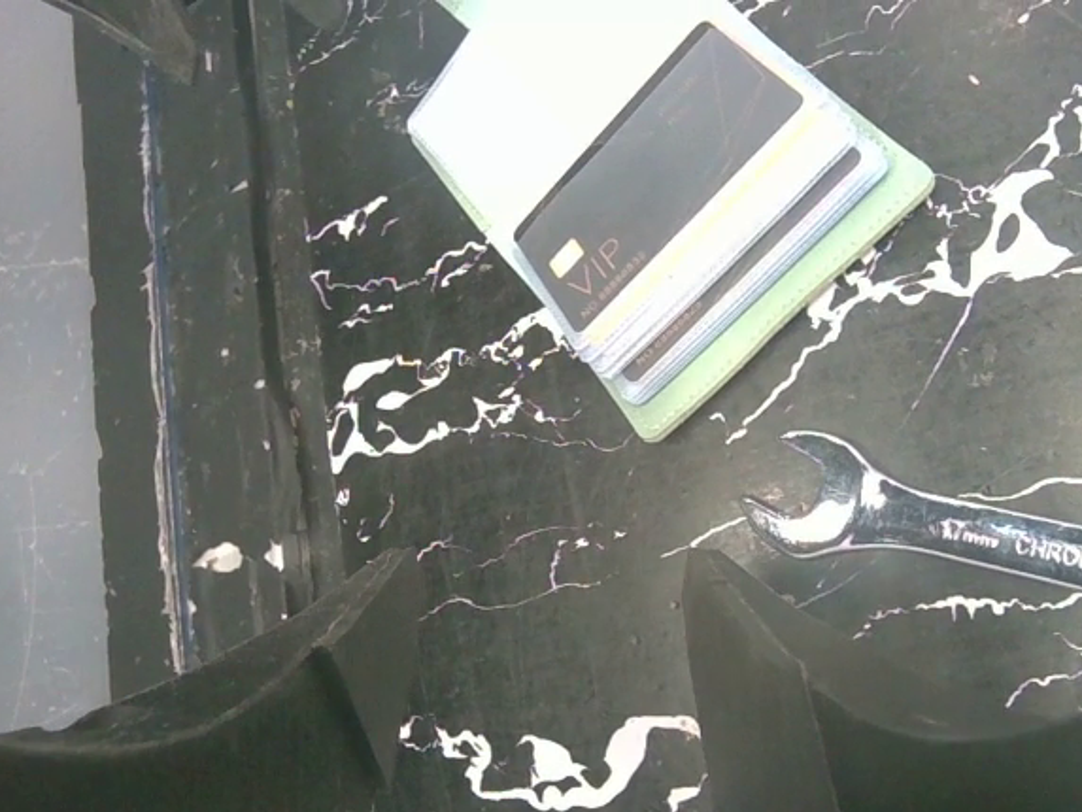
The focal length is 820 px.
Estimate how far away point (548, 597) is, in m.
0.26
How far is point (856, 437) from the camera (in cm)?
21.9
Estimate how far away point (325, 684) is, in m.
0.10
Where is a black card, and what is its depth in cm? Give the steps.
Location: (710, 104)
Opposite edges: (542, 279), (754, 61)
Apparent size = √((754 − 542)² + (279 − 61)²) = 304 px
Actual size ≈ 8.4 cm
Distance = focal length × actual size ÷ apparent size = 820 × 8.4 ÷ 304 = 22.7 cm
